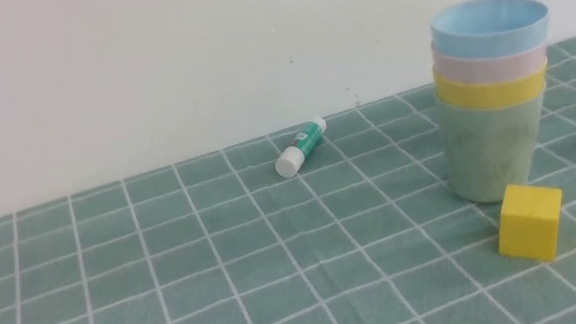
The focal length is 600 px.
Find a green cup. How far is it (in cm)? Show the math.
Position in the image: (489, 143)
Edge pixels: (443, 152), (534, 146)
Apparent span = √((534 − 443)² + (152 − 146)²) = 91 px
True span ≈ 6.6 cm
Distance = focal length × true span / apparent span = 600 × 6.6 / 91 = 43.5 cm
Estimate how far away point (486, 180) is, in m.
0.45
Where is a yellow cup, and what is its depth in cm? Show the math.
Position in the image: (468, 95)
Edge pixels: (435, 91), (543, 84)
Apparent span = √((543 − 435)² + (91 − 84)²) = 108 px
True span ≈ 7.1 cm
Distance = focal length × true span / apparent span = 600 × 7.1 / 108 = 39.4 cm
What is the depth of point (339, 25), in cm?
59.4
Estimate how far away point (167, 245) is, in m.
0.48
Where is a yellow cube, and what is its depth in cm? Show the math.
Position in the image: (531, 208)
Edge pixels: (525, 258), (533, 186)
Apparent span = √((533 − 525)² + (258 − 186)²) = 72 px
True span ≈ 5.0 cm
Distance = focal length × true span / apparent span = 600 × 5.0 / 72 = 41.7 cm
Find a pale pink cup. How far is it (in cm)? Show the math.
Position in the image: (513, 68)
Edge pixels: (434, 65), (545, 62)
Apparent span = √((545 − 434)² + (65 − 62)²) = 111 px
True span ≈ 7.1 cm
Distance = focal length × true span / apparent span = 600 × 7.1 / 111 = 38.4 cm
